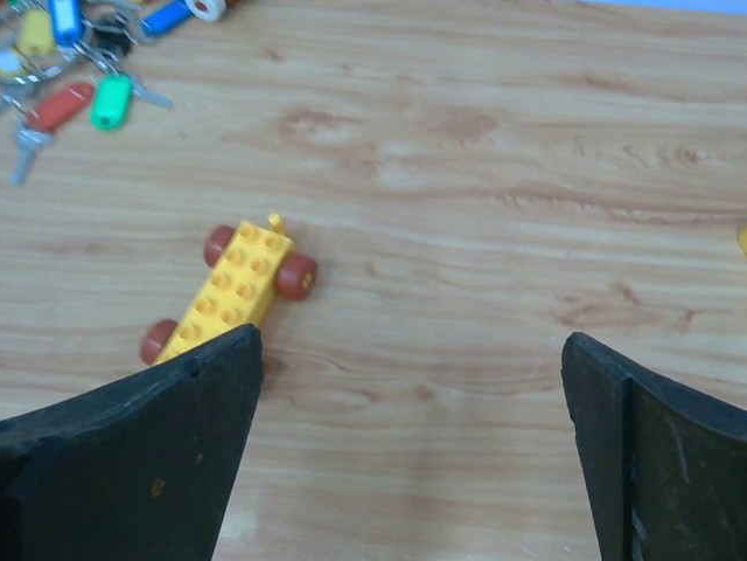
Distance from the jaw tips to the blue key near (67, 34) along the approach axis? -> Estimated 29.3 cm.
left or right for the blue key near (67, 34) -> Should be left.
